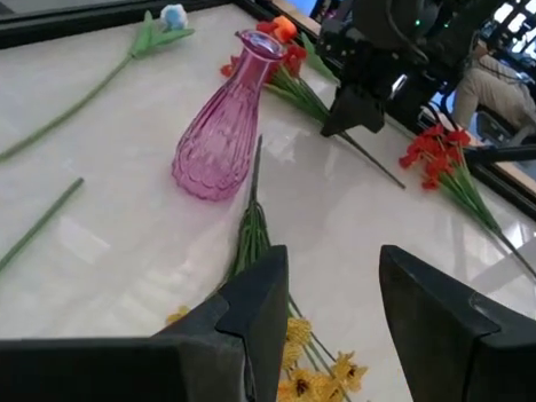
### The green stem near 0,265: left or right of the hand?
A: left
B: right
A

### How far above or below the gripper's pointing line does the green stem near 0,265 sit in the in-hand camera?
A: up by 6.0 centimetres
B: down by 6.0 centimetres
B

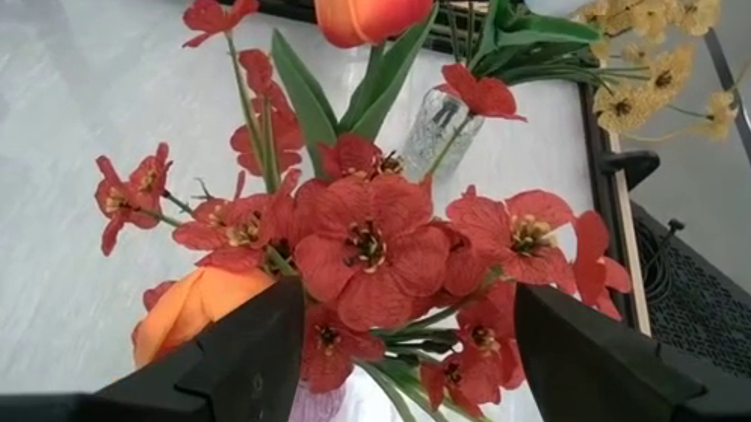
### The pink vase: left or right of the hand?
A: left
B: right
A

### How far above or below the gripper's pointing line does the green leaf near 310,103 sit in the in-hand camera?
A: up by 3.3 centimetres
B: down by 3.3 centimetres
A

